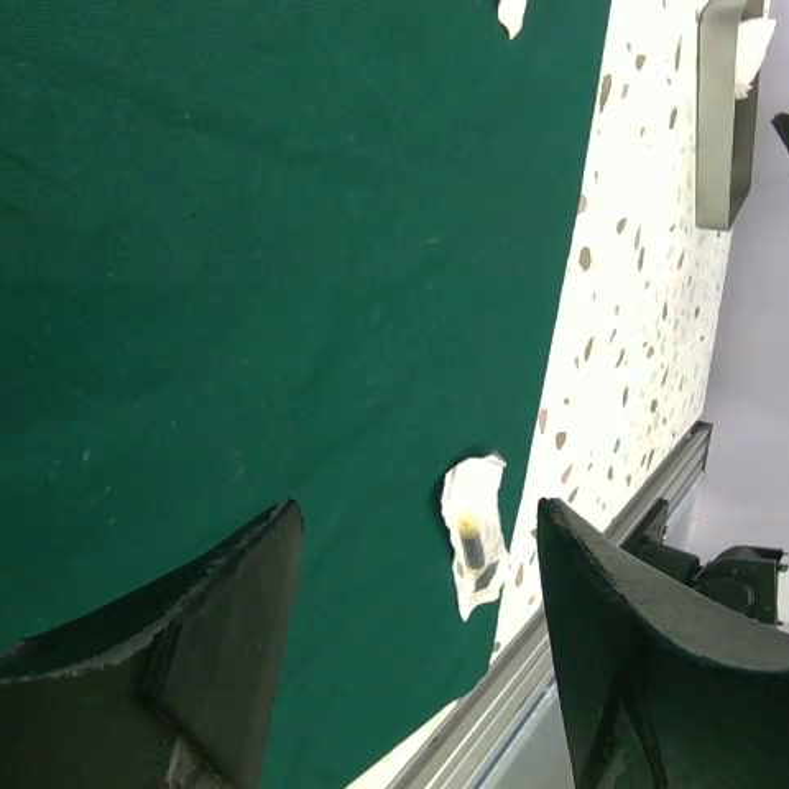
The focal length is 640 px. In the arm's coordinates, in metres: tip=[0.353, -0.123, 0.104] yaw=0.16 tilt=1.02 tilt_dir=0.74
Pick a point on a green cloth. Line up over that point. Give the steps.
Green cloth: pixel (245, 242)
Going straight down, the gripper lands at: (191, 416)
Offset right in the picture ≈ 0.026 m
Offset up in the picture ≈ 0.050 m
Picture right, in the arm's axes = (cos(yaw), sin(yaw)) = (cos(0.16), sin(0.16)) = (0.987, 0.159)
Picture up, in the arm's axes = (-sin(yaw), cos(yaw)) = (-0.159, 0.987)
Move = offset right * picture right + offset up * picture up = 0.026 * (0.987, 0.159) + 0.050 * (-0.159, 0.987) = (0.018, 0.053) m
Goal = tip + move = (0.353, -0.123) + (0.018, 0.053) = (0.371, -0.070) m
Distance to move = sqrt(0.018^2 + 0.053^2) = 0.056 m
Lined up to begin with (within 0.02 m)? 0.056 >= 0.02, so no
